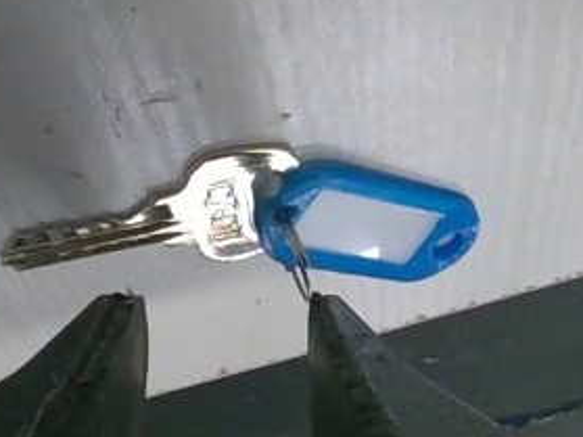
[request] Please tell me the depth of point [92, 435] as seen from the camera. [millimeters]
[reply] Estimated at 94 mm.
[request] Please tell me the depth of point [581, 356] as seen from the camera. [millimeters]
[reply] Estimated at 231 mm.
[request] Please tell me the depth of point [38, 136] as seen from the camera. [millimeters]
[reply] Estimated at 135 mm.
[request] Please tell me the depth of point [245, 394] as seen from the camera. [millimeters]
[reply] Estimated at 202 mm.
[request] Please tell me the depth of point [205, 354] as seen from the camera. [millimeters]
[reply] Estimated at 188 mm.
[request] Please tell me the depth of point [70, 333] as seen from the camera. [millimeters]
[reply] Estimated at 119 mm.
